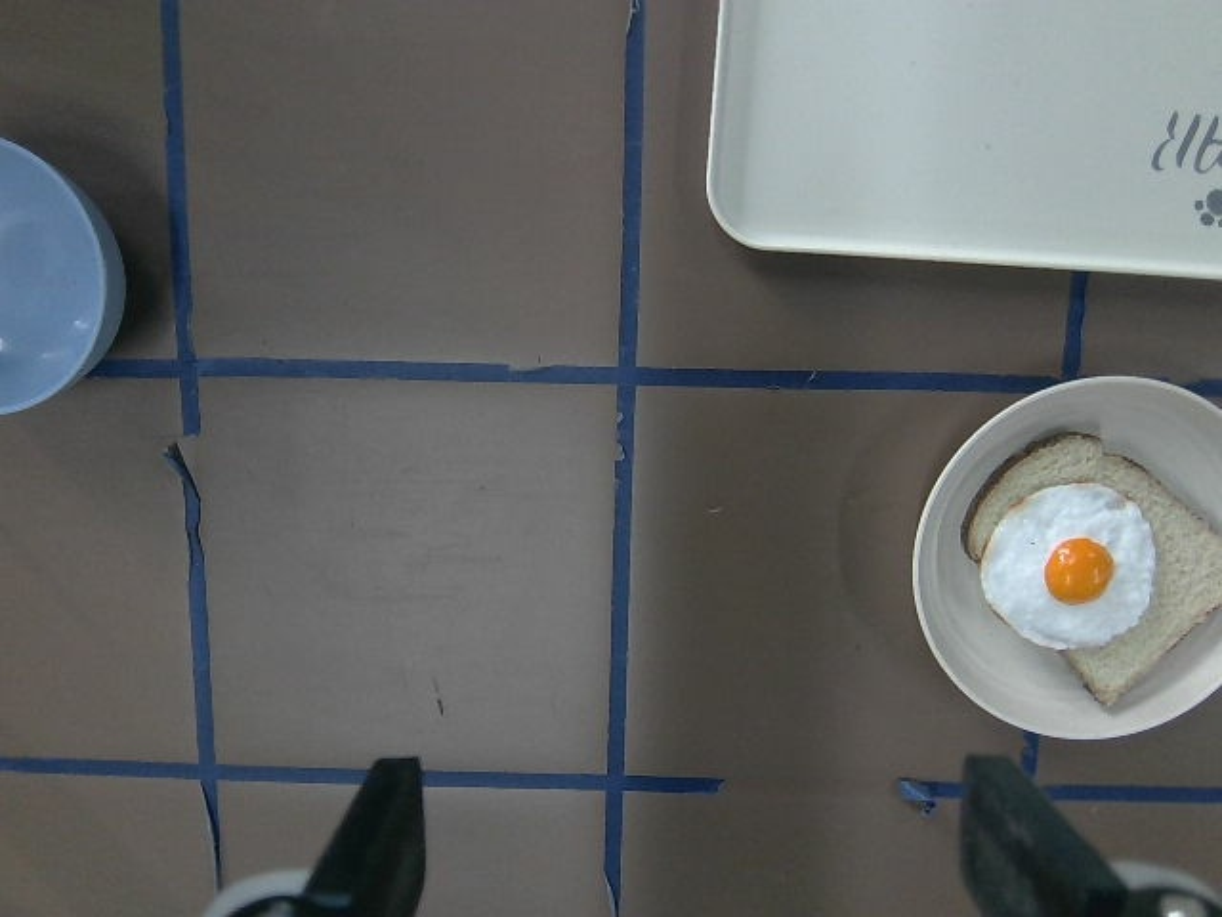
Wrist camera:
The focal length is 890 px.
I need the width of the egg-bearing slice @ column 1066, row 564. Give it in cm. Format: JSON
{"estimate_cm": 9.0}

